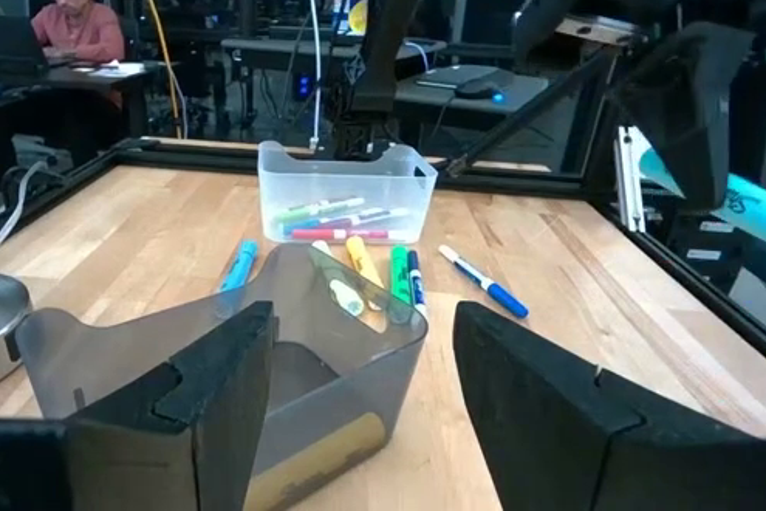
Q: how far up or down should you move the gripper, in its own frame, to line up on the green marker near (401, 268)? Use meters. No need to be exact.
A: 0.14 m down
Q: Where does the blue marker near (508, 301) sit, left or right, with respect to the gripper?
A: right
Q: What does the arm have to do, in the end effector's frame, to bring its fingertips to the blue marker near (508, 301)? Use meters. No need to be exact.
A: 0.17 m to the right; 0.15 m down; 0.30 m forward
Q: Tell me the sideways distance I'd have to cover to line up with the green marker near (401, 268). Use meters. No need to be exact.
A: 0.08 m to the right
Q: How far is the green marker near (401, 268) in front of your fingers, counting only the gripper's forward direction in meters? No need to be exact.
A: 0.36 m
